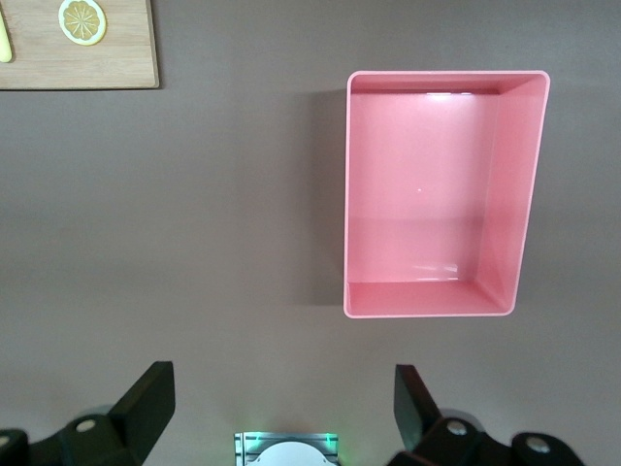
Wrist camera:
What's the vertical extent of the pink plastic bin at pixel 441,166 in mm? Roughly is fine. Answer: 90mm
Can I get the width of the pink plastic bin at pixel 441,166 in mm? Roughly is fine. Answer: 250mm
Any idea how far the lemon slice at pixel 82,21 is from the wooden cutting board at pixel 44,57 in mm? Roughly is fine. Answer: 75mm
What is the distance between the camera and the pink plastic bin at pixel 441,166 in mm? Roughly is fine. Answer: 567mm
